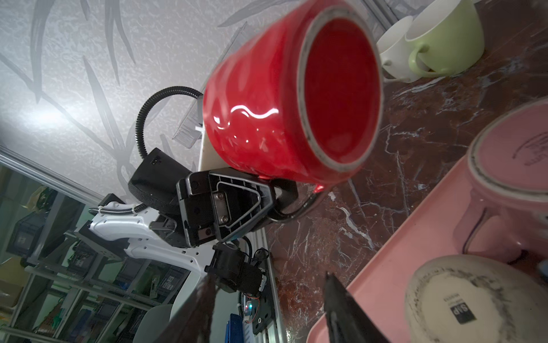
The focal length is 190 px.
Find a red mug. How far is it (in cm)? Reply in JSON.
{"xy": [294, 94], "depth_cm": 7.1}
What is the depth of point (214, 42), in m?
0.586
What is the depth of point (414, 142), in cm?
34.5
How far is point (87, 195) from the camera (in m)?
0.682
